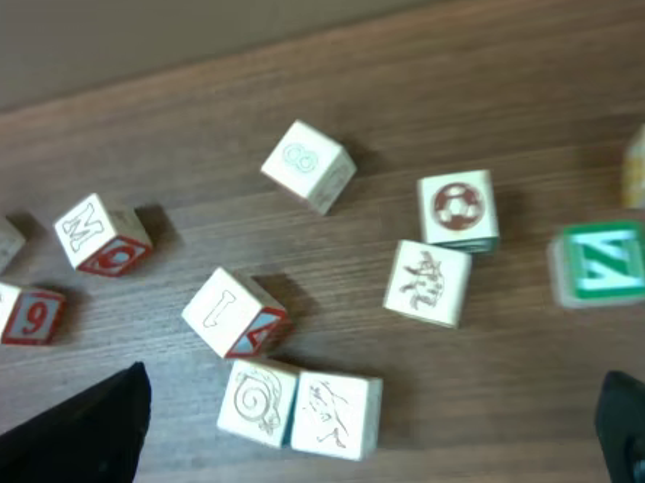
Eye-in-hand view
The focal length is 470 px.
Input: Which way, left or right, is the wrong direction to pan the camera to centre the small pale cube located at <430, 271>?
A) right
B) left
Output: B) left
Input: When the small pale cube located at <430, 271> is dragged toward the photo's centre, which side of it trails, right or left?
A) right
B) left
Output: A) right
